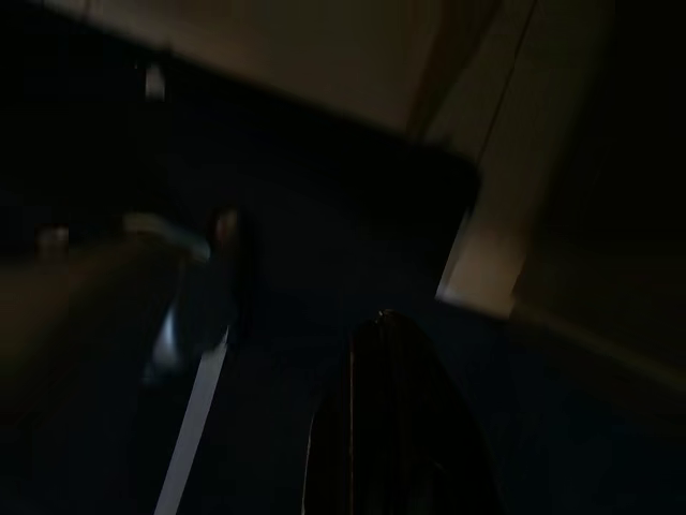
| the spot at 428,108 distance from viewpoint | 663 millimetres |
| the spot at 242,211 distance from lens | 680 millimetres |
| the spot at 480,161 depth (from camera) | 676 millimetres |
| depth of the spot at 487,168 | 680 millimetres |
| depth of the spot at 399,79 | 661 millimetres |
